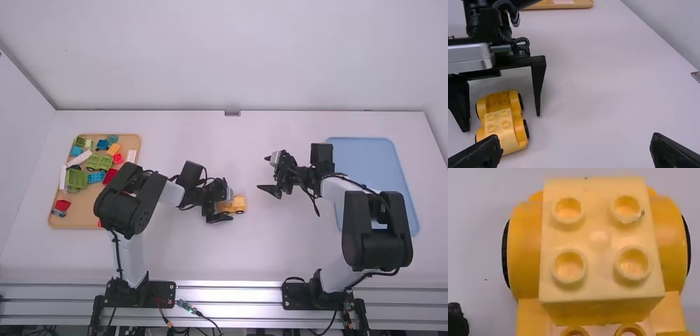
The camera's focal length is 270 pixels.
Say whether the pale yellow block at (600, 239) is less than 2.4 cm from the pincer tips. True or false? false
